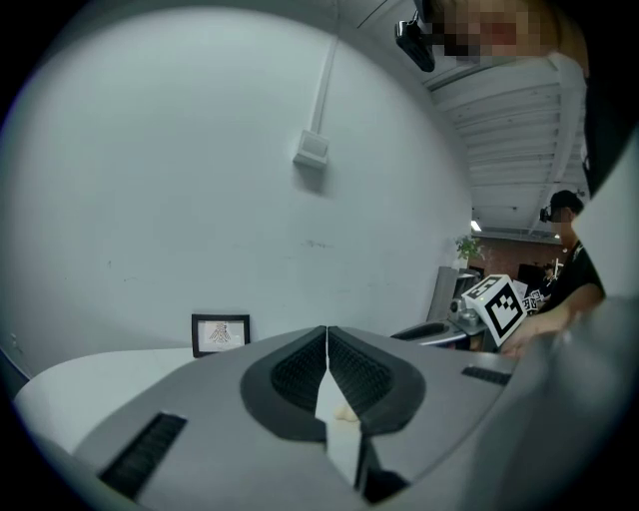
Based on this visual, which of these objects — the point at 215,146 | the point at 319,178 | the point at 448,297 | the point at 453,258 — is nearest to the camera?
the point at 215,146

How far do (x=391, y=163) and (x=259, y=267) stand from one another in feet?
2.15

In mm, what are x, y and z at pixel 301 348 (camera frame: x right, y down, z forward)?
(-11, 53, 76)

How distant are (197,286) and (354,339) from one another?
1.305 feet

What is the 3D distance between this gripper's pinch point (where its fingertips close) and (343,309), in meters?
0.44

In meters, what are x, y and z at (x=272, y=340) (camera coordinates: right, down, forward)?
(-0.030, 0.053, 0.083)

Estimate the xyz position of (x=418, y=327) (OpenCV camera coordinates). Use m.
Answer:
(0.170, 0.129, 0.222)

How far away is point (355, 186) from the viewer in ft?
1.58

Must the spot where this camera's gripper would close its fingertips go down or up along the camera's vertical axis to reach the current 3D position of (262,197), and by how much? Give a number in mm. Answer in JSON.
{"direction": "up", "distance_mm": 200}

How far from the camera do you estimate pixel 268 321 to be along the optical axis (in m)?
0.40

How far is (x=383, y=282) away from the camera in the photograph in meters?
0.60

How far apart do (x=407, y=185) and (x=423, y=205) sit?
7.07 inches

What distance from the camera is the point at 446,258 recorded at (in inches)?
36.76

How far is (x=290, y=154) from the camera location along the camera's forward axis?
1.218ft

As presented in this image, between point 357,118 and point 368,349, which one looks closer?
point 368,349

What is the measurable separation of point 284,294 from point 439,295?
40.72 inches

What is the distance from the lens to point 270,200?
36.8cm

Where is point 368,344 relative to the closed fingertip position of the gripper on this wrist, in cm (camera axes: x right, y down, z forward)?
(2.0, 0.1, -3.0)

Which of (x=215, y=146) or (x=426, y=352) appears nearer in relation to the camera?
(x=426, y=352)

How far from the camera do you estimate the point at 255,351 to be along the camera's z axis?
69 mm

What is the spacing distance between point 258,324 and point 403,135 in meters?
1.02

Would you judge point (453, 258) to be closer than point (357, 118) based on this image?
No

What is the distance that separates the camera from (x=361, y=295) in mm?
552

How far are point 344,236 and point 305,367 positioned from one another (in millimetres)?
437

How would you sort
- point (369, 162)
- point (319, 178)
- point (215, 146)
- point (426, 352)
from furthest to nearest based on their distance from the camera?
point (369, 162) → point (319, 178) → point (215, 146) → point (426, 352)

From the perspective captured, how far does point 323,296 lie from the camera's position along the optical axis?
0.47 m

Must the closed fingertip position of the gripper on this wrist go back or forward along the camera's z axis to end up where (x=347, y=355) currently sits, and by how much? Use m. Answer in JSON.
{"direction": "back", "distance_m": 0.031}
